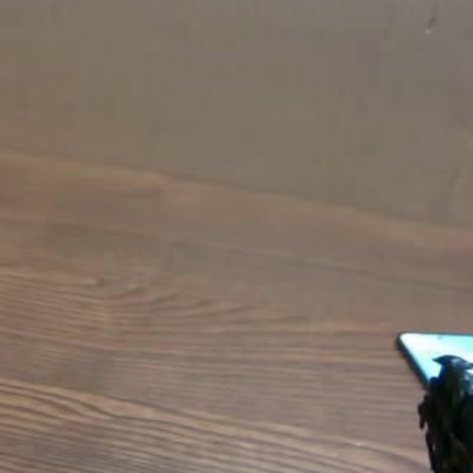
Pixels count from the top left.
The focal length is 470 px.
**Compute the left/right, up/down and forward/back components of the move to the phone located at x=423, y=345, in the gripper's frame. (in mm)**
201 to the right, 175 down and 225 forward

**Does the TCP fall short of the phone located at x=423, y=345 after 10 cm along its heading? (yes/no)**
Yes.

